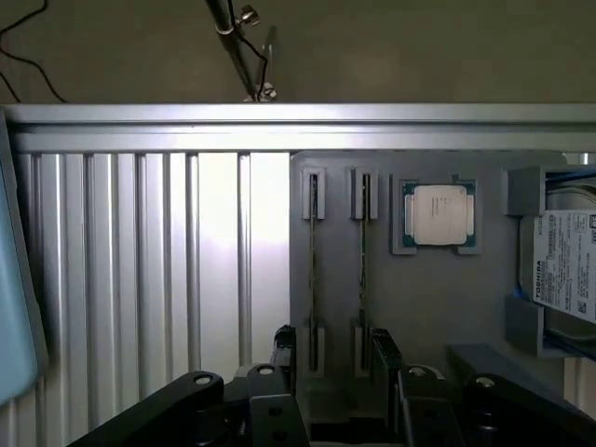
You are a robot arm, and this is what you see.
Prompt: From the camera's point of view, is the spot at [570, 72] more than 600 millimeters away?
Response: Yes.

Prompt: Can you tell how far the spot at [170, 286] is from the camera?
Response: Depth: 280 millimeters.

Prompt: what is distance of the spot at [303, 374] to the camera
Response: Roughly 265 millimeters from the viewpoint.

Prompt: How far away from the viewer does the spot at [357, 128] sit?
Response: Its depth is about 280 millimeters.

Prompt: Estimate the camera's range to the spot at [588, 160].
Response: Estimated at 277 millimeters.

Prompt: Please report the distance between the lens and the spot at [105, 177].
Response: The camera is 278 millimeters from the spot at [105, 177].

